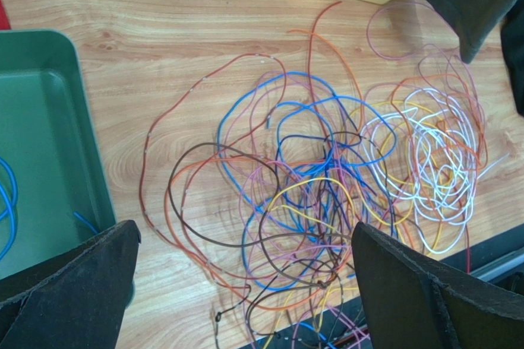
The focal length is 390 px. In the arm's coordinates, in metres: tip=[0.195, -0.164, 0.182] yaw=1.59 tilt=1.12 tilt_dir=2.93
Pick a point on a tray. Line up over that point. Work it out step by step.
Tray: at (39, 127)
Where the gripper would land: (147, 245)
Offset right in the image ≈ -0.085 m
Offset up in the image ≈ 0.082 m
Image right, in the arm's axes = (cos(yaw), sin(yaw)) = (cos(1.59), sin(1.59)) = (-0.019, 1.000)
Image up, in the arm's axes = (-sin(yaw), cos(yaw)) = (-1.000, -0.019)
Move = offset right * image right + offset up * image up = -0.085 * (-0.019, 1.000) + 0.082 * (-1.000, -0.019) = (-0.080, -0.087) m
Target = tip + move = (0.195, -0.164) + (-0.080, -0.087) = (0.115, -0.251) m
Length of the move = sqrt((-0.080)^2 + (-0.087)^2) = 0.118 m
Lined up before moving (within 0.02 m)? 0.118 >= 0.02, so no
